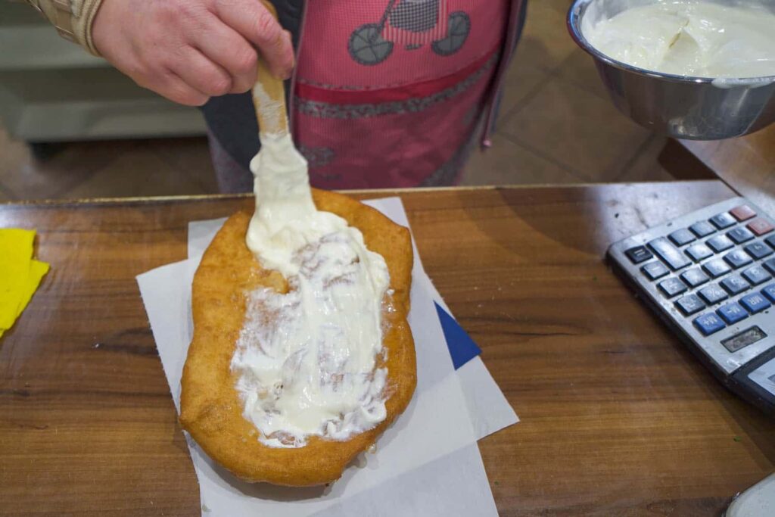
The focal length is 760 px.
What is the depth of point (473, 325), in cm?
62.1
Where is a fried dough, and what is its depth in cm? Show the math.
Location: (224, 334)
Edge pixels: (224, 466), (359, 203)
Size in the image = √((359 - 224)² + (466 - 203)²) = 296 px
Physical size ≈ 22.0 cm
Distance from the camera = focal length · physical size / size in the image = 760 · 22.0 / 296 = 56.5 cm
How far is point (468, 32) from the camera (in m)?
0.68
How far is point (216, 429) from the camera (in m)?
0.54
